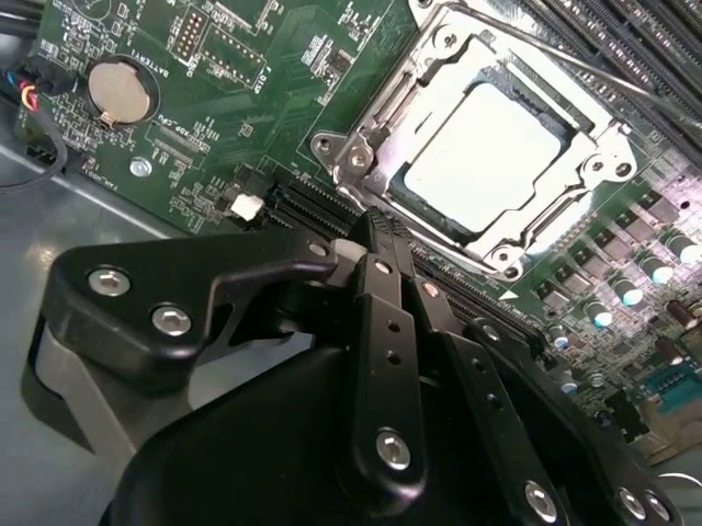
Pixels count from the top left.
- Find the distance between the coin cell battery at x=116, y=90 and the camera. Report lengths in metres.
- 0.142 metres
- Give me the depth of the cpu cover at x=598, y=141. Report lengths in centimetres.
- 15.0 centimetres
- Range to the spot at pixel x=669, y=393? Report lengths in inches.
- 8.2 inches
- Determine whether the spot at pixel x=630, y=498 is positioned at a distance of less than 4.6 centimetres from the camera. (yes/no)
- No
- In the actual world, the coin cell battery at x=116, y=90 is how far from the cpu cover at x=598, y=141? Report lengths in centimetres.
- 16.4 centimetres
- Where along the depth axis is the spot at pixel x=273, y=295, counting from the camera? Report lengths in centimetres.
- 10.6 centimetres
